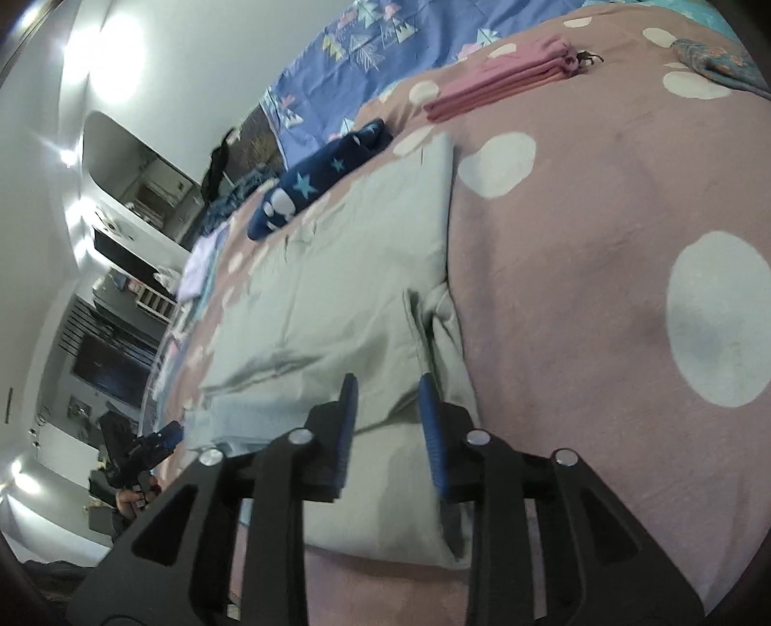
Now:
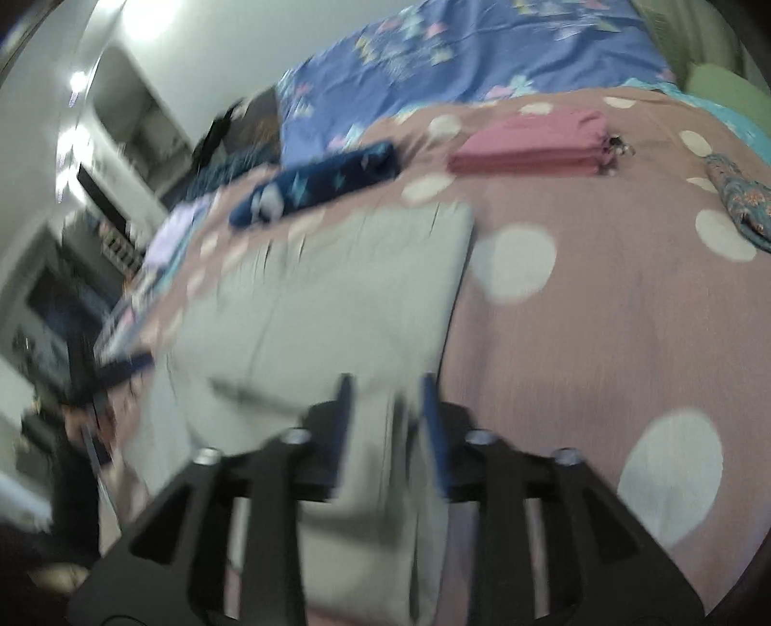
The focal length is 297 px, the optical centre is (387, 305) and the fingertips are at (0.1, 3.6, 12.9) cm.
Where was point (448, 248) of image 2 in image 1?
[437, 172]
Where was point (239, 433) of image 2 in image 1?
[276, 399]
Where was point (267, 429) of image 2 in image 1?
[301, 385]
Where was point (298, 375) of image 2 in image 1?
[323, 326]
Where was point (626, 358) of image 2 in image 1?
[626, 203]
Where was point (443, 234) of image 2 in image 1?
[430, 164]
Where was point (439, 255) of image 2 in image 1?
[429, 180]
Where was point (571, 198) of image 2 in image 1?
[542, 101]
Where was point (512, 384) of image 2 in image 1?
[518, 257]
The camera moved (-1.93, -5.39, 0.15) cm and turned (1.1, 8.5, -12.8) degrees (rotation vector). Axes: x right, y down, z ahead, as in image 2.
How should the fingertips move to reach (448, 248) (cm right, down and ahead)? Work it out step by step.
Match in image 1: (437, 172)
Lens distortion: too large to triangulate
Estimated depth ≈ 23.4 cm
Right of the camera ≈ 5.0 cm
Down from the camera ≈ -4.7 cm
From the fingertips = (right, down, depth) - fingertips = (5.0, -4.7, 23.4) - (0.1, 3.6, 12.9) = (4.9, -8.3, 10.5) cm
Is that point where the fingertips would close? no
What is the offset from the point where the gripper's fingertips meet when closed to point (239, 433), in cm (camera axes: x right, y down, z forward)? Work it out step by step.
Match in image 1: (276, 399)
Lens distortion: too large to triangulate
Estimated depth ≈ 23.9 cm
Right of the camera ≈ -14.1 cm
Down from the camera ≈ 12.2 cm
From the fingertips = (right, down, depth) - fingertips = (-14.1, 12.2, 23.9) - (0.1, 3.6, 12.9) = (-14.2, 8.6, 11.0) cm
Is that point where the fingertips would close? no
